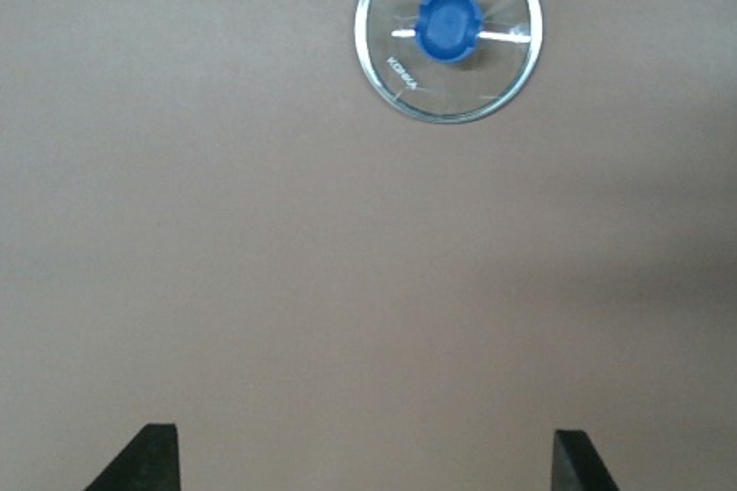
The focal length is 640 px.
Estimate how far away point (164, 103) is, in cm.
61.9
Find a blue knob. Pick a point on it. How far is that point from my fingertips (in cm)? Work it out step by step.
Where the fingertips would meet: at (366, 466), depth ≈ 16.4 cm
Blue knob: at (451, 13), depth ≈ 53.2 cm
Ahead = object depth - fingertip depth = 53.2 - 16.4 = 36.8 cm
Right of the fingertips ≈ 4.8 cm
Down from the fingertips ≈ -24.1 cm
Distance = √(ahead² + right² + down²) = √(36.8² + 4.8² + (-24.1)²) = 44.3 cm
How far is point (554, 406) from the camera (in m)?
0.659
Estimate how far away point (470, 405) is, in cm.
66.3
